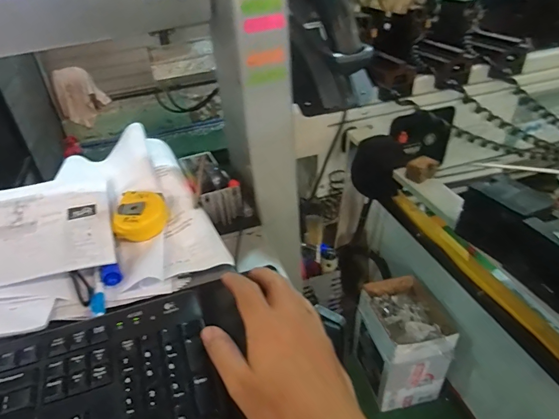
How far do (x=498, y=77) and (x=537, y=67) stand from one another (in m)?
0.306

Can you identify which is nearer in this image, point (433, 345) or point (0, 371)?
point (0, 371)

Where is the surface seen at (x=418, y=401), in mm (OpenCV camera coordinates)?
(488, 688, 1356)

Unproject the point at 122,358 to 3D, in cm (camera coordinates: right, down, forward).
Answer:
(-14.1, 13.4, 32.2)

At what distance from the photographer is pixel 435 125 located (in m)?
1.960

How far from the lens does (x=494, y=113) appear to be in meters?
2.010

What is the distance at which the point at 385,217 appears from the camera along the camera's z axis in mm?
1644

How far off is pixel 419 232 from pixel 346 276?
0.883m

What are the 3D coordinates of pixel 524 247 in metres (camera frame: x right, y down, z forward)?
(0.486, 0.080, 0.804)

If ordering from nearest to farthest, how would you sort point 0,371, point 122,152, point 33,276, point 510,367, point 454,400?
1. point 0,371
2. point 33,276
3. point 122,152
4. point 510,367
5. point 454,400

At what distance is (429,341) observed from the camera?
116.6 centimetres

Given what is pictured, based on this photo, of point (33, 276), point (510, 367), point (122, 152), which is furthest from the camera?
point (510, 367)

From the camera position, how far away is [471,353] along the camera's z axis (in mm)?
1254

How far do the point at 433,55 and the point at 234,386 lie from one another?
6.000ft

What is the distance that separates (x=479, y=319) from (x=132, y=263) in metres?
1.220

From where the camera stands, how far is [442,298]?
4.578ft

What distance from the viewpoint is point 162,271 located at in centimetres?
42.1

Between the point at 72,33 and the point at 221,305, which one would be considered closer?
the point at 221,305

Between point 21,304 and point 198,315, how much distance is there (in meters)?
0.186

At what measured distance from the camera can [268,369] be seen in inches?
10.77

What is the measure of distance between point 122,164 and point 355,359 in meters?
1.204

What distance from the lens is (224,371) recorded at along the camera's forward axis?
0.287 meters

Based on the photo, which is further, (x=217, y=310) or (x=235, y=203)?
(x=235, y=203)
